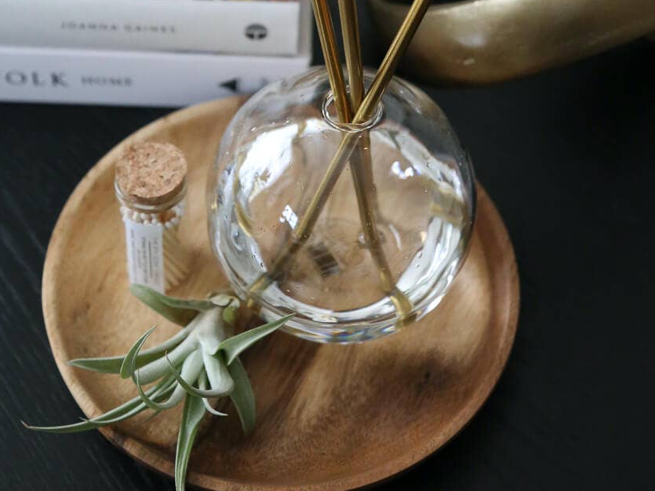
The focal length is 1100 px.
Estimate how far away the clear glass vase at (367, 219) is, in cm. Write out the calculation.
Endpoints: (321, 67), (322, 343)
True span ≈ 10.9 cm
Span in pixels = √((322 − 321)² + (343 − 67)²) = 276 px
Depth = focal length × true span / span in pixels = 1100 × 10.9 / 276 = 43.4 cm
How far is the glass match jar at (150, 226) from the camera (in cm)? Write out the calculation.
Endpoints: (151, 141), (149, 288)
True span ≈ 6.1 cm
Span in pixels = √((151 − 149)² + (288 − 141)²) = 147 px
Depth = focal length × true span / span in pixels = 1100 × 6.1 / 147 = 45.6 cm
